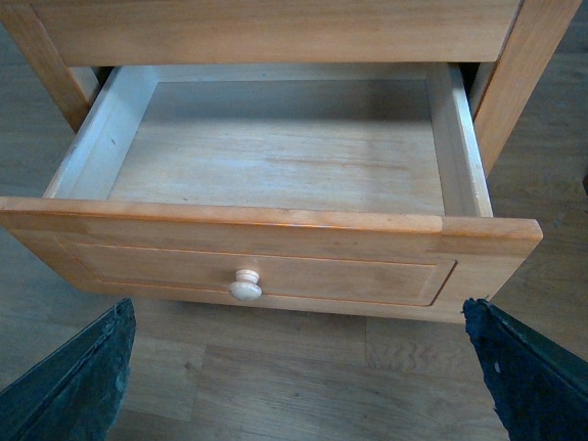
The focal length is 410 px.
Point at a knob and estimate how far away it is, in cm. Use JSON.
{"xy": [243, 289], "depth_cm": 30.3}
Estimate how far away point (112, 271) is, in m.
0.354
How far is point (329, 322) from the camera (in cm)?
62.8
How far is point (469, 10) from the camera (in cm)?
28.8
